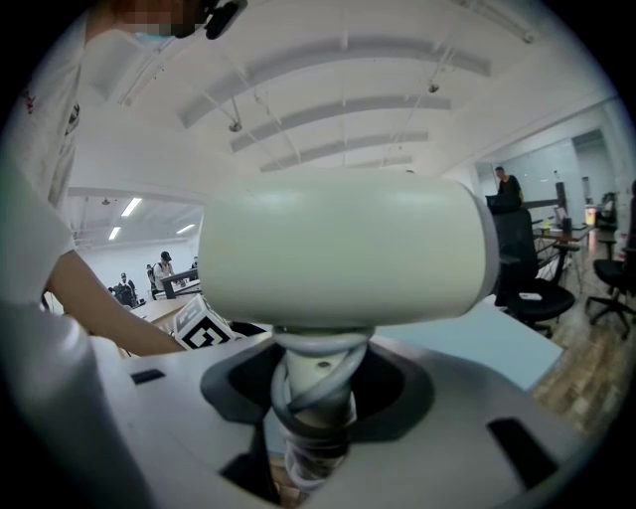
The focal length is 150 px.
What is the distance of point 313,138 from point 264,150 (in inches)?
53.95

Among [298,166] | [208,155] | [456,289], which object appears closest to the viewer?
[456,289]

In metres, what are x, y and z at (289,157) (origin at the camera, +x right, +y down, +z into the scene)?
(-0.938, -3.054, 4.100)

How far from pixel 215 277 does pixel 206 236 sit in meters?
0.021

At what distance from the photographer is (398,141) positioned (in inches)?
147.44

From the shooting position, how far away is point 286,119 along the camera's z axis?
8.456ft

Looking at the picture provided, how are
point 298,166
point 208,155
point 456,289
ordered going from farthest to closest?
1. point 298,166
2. point 208,155
3. point 456,289

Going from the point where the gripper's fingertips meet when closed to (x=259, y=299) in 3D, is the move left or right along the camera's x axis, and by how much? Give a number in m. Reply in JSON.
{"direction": "left", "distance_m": 0.020}

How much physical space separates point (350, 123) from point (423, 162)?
3256mm

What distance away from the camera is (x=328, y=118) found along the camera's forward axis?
2779 millimetres

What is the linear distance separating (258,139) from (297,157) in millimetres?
1455

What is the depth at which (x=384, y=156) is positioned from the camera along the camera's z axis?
468.8cm

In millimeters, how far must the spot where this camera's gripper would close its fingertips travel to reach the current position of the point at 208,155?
4115

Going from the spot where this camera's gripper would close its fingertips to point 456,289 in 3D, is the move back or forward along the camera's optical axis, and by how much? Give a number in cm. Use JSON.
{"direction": "back", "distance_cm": 4.7}

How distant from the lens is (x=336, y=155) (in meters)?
4.394

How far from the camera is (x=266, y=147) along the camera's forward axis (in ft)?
11.071

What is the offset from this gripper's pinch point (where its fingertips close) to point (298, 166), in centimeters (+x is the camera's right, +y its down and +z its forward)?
(-68.6, -295.9, 429.7)

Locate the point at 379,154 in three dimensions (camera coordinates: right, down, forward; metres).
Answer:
(2.107, -3.630, 4.547)

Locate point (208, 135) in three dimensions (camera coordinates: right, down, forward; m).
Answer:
(-2.330, -2.514, 2.175)

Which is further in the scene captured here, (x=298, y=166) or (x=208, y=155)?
(x=298, y=166)

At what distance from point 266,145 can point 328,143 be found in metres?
1.797

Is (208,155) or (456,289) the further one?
(208,155)

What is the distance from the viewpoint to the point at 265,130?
8.919ft

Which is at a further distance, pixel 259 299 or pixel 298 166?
pixel 298 166

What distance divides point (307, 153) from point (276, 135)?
4.260 ft

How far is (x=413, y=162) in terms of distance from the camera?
487.8 centimetres

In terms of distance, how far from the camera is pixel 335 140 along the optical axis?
3.747 metres
